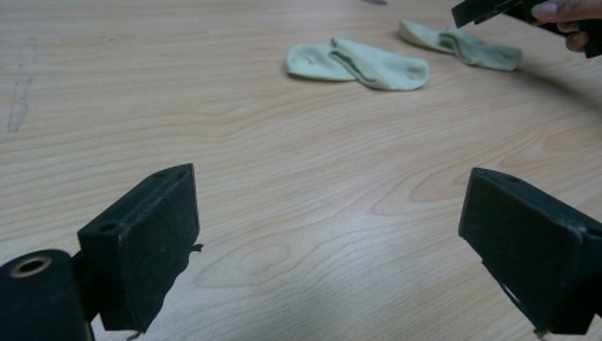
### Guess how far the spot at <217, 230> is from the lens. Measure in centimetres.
15.2 centimetres

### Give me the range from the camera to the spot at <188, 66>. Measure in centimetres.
27.7 centimetres

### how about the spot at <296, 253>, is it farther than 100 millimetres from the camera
Yep

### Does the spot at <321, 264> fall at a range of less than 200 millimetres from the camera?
Yep

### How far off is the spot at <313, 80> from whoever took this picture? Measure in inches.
11.1 inches

